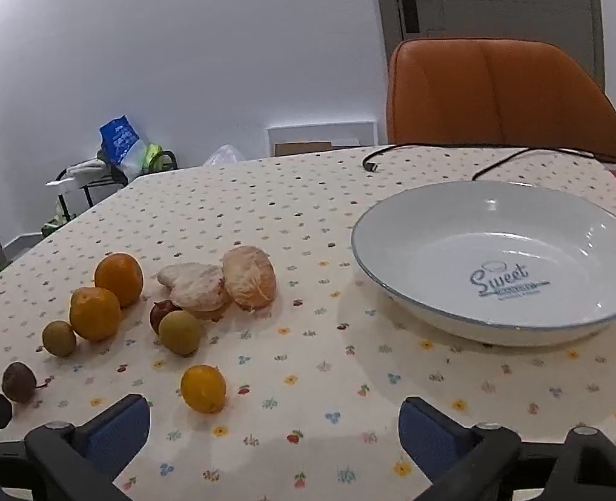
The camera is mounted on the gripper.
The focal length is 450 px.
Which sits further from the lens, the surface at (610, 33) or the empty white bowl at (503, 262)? The surface at (610, 33)
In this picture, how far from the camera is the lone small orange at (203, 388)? 0.22 m
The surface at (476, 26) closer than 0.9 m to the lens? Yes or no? No
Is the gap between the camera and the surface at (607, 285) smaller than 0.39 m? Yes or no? Yes
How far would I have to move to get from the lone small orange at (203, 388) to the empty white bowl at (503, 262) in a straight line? 0.23 m
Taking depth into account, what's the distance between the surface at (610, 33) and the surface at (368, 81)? 1.03 m
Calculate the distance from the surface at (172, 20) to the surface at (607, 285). 2.00 m
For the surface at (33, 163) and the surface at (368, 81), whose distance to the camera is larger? The surface at (33, 163)
